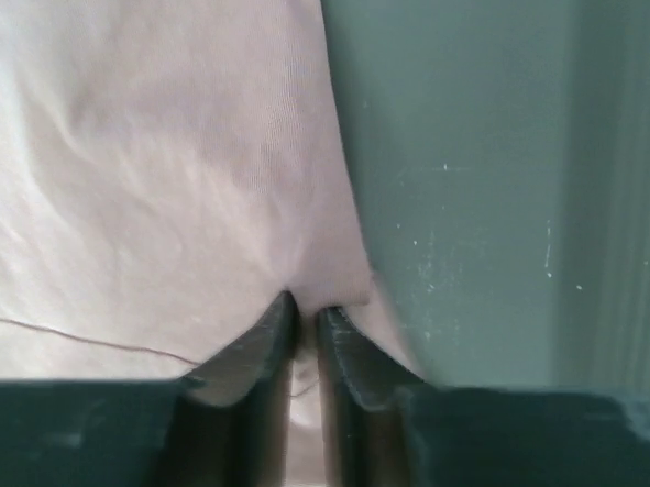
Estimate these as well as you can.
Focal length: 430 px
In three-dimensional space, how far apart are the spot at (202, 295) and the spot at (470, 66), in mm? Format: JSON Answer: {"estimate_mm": 123}
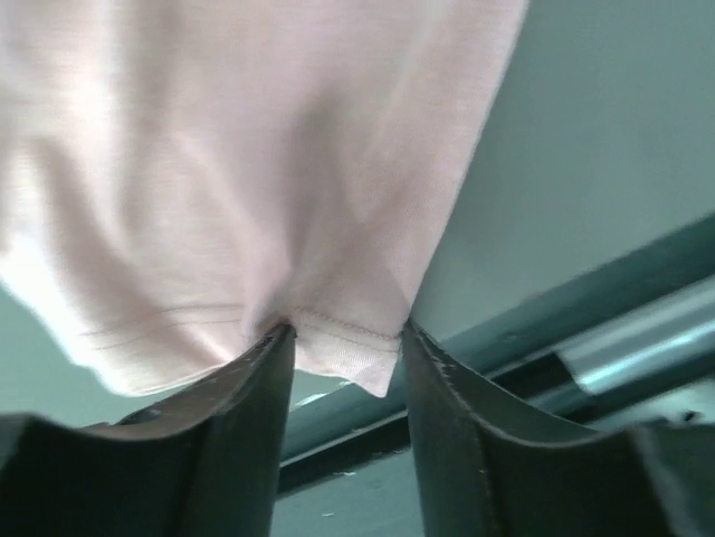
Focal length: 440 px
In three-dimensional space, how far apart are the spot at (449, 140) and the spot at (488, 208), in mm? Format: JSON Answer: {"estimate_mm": 24}
